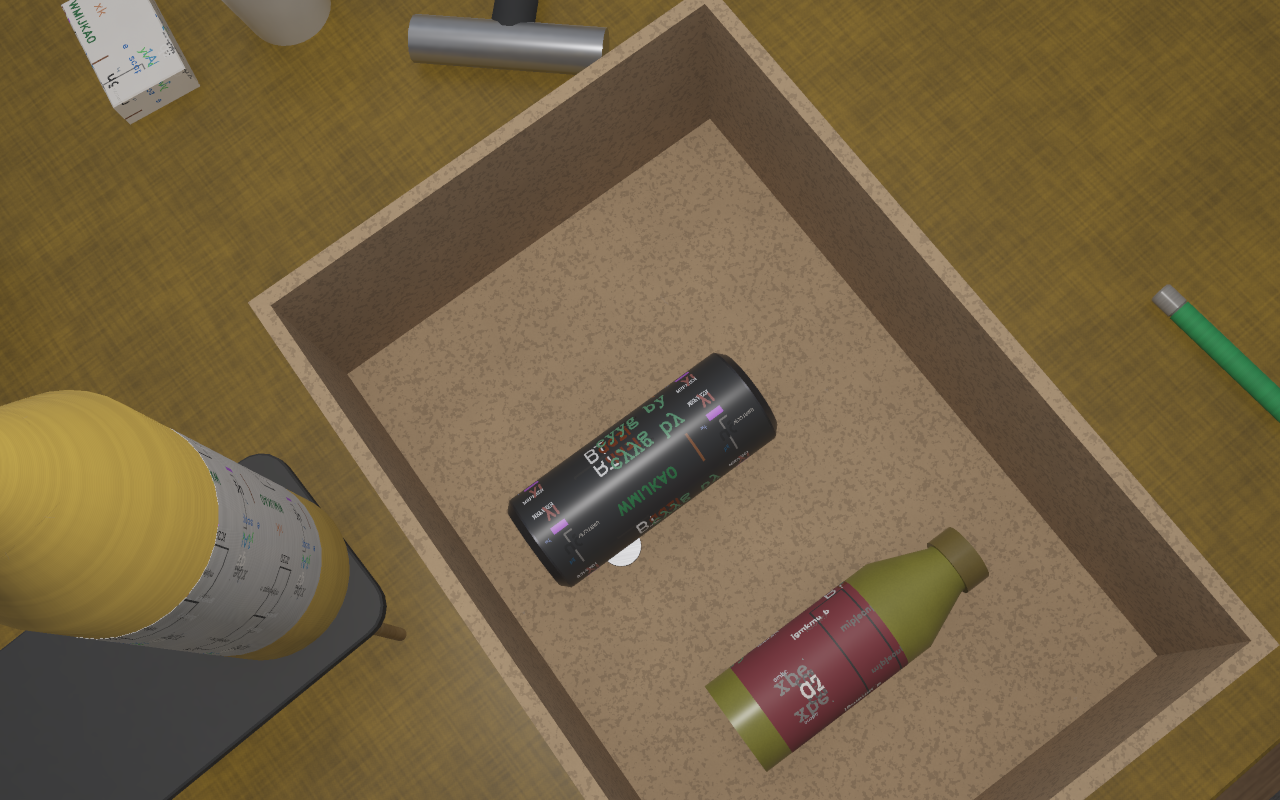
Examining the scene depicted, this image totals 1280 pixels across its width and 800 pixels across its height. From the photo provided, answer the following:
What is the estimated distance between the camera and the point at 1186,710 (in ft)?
1.648

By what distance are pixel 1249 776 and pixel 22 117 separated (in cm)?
115.4

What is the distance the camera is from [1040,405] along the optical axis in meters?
0.545

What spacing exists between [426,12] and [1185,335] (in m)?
0.459

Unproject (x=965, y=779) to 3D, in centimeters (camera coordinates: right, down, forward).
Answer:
(15.7, 18.3, 61.2)

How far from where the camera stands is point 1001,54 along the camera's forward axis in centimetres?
70.8

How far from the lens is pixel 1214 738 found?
61.2 centimetres

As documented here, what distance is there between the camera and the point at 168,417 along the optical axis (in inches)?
27.21

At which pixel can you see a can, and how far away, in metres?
(643, 469), 0.608 metres

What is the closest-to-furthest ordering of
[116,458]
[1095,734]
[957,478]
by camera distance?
[116,458] → [1095,734] → [957,478]

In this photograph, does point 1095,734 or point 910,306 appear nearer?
point 1095,734

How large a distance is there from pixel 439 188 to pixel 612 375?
0.484ft

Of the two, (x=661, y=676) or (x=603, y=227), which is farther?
(x=603, y=227)

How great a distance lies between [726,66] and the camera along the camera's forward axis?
0.625m

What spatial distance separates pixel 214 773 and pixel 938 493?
0.394 meters

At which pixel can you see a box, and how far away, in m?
[131,54], 0.723 m

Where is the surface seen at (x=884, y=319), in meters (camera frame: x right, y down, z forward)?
(0.127, -0.042, 0.661)

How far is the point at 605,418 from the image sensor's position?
26.37 inches

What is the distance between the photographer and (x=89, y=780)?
21.98 inches
